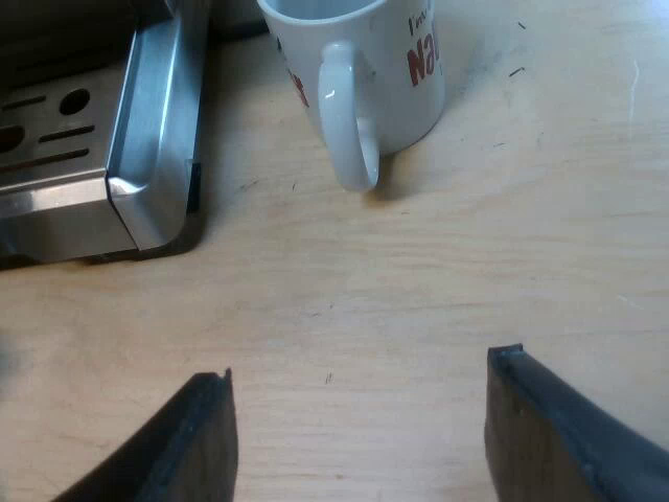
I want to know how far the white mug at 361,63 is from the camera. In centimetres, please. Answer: Approximately 28.8 centimeters.
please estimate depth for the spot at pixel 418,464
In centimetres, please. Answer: About 26.6 centimeters from the camera.
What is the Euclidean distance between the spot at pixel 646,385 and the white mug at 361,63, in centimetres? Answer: Roughly 18.2 centimeters.
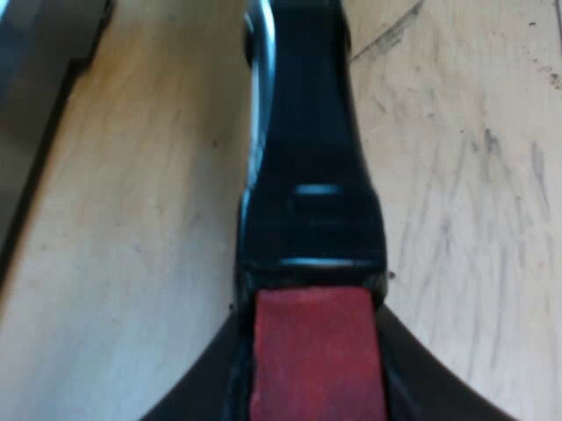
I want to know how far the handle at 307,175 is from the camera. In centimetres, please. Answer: Approximately 10.4 centimeters.
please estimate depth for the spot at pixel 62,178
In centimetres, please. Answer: About 24.4 centimeters from the camera.
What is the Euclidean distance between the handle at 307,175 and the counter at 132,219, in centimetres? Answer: Roughly 15.1 centimeters.
